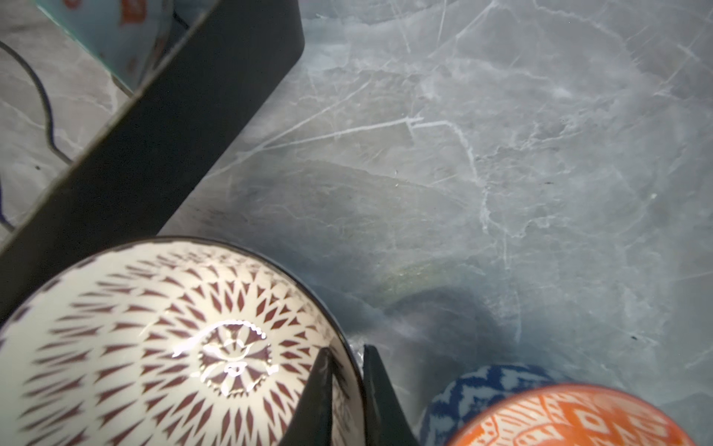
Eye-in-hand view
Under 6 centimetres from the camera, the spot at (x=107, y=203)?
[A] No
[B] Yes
[A] No
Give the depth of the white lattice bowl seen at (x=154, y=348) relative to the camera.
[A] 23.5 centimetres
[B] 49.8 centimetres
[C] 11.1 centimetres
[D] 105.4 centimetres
[C] 11.1 centimetres
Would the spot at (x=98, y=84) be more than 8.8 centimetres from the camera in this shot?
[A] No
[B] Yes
[B] Yes
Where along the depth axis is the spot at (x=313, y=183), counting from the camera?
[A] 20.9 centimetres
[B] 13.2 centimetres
[B] 13.2 centimetres
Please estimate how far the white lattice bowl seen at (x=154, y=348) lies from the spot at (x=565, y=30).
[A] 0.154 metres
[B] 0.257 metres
[B] 0.257 metres
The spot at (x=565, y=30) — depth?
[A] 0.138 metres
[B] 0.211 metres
[A] 0.138 metres
